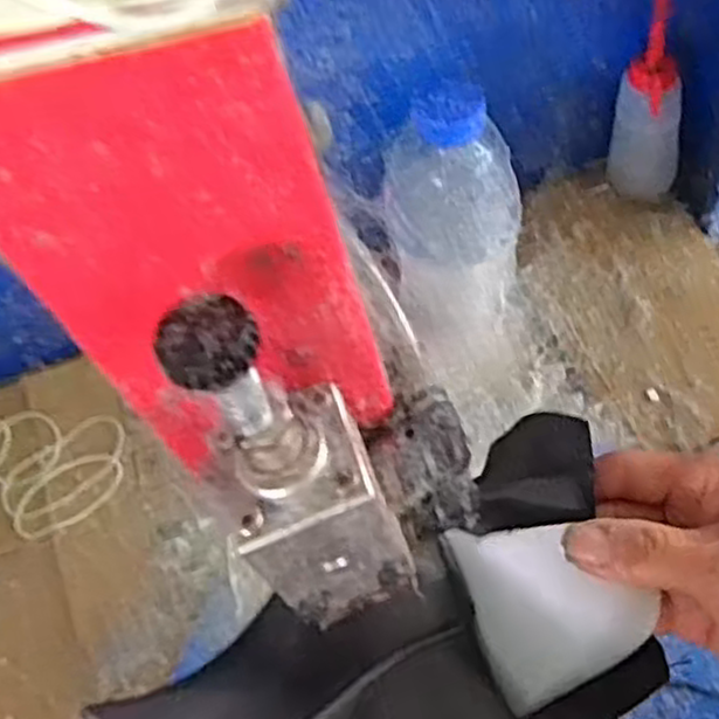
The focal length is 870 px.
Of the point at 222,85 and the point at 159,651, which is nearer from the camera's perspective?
the point at 222,85

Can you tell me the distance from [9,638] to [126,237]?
0.45 meters

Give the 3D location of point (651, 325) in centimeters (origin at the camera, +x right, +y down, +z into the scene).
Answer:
(20.5, -2.4, 58.3)

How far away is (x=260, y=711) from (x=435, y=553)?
0.275 feet

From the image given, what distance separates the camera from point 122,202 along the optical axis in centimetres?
16.7

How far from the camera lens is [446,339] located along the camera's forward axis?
0.60 m

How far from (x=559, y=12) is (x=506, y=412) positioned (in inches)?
10.35

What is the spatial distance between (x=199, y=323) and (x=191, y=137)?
3.5 cm

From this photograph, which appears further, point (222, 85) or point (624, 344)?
point (624, 344)

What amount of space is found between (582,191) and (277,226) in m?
0.51

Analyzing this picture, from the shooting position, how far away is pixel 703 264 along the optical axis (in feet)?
1.96

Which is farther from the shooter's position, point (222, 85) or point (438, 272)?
point (438, 272)

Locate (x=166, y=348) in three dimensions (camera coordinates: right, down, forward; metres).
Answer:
(-0.034, -0.003, 0.173)

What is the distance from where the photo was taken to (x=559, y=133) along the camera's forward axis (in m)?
0.62

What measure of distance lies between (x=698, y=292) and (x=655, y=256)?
42mm

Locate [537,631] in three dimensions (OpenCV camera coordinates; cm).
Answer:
(7.2, 10.7, 34.6)

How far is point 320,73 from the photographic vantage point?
0.53 meters

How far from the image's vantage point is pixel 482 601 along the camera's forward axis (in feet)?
1.17

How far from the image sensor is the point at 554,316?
60.0cm

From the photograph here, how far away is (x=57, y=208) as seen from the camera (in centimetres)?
16.5

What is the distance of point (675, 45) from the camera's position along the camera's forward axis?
581 millimetres
